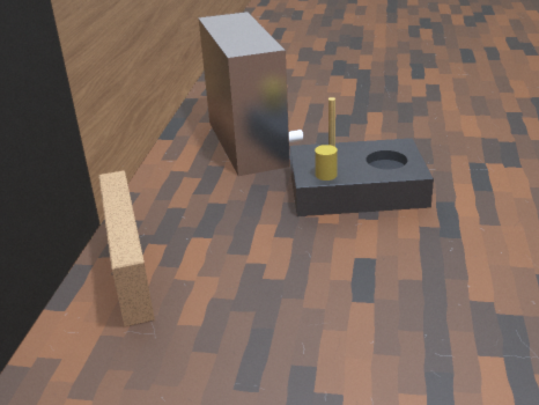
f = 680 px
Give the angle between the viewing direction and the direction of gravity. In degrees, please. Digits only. 59
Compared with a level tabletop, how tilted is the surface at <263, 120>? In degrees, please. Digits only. 90
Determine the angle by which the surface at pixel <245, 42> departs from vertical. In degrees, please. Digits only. 90
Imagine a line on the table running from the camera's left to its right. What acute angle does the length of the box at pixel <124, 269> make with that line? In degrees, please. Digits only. 75
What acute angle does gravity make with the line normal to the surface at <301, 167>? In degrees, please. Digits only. 0
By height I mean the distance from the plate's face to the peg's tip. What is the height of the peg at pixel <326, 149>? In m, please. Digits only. 0.021
